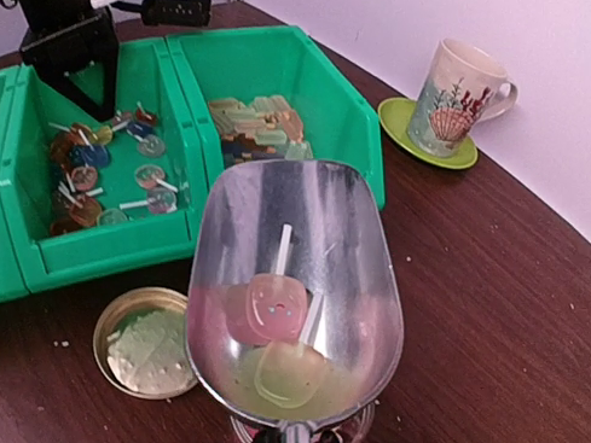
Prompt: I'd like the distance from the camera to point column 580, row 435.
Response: Roughly 29.0 centimeters.

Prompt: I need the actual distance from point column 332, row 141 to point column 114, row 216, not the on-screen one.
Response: It comes to 17.2 centimeters.

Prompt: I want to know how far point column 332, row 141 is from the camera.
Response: Maybe 31.2 centimeters.

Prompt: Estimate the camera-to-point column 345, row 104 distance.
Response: Approximately 28.9 centimeters.

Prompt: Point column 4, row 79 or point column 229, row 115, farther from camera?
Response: point column 229, row 115

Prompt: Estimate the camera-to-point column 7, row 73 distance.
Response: It's about 25.4 centimeters away.

